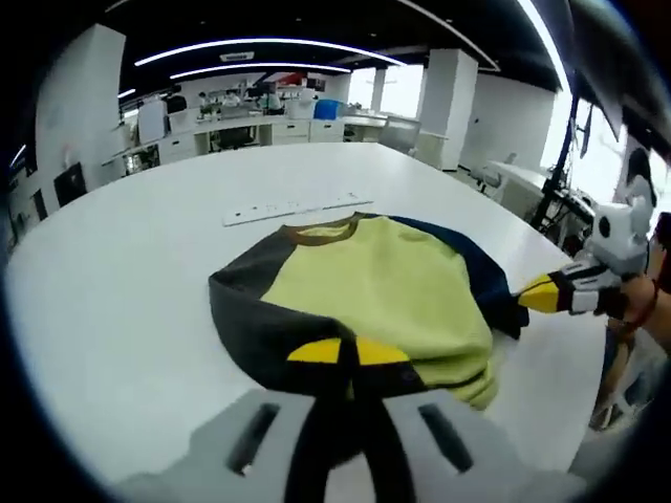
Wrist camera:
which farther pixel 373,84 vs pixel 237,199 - Pixel 373,84.
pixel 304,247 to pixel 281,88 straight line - 648.3cm.
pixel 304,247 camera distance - 29.4cm.
